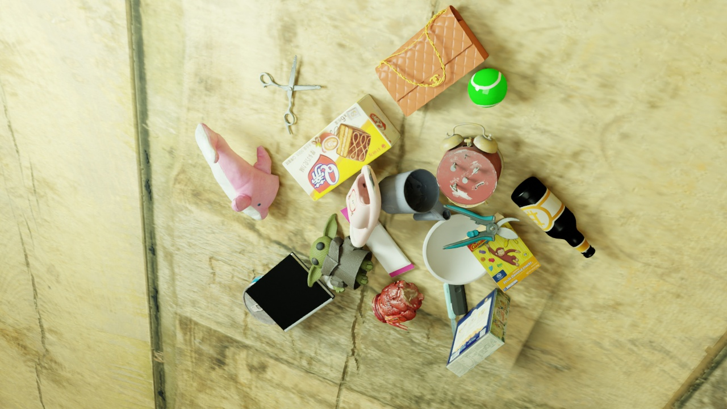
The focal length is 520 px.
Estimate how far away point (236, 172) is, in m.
1.074
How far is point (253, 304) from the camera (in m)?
1.338
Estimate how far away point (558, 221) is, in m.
0.927
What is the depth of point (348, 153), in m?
1.024
